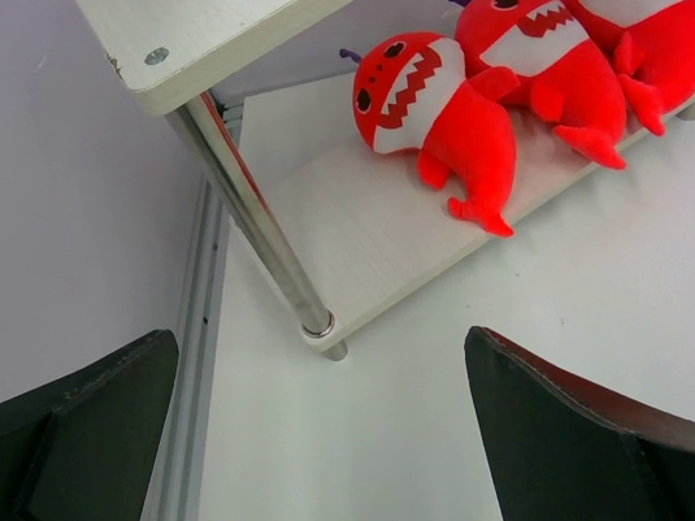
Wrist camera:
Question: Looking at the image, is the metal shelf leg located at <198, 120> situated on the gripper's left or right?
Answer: Left.

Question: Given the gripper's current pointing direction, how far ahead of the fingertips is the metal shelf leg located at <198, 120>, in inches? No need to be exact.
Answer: 5 in.

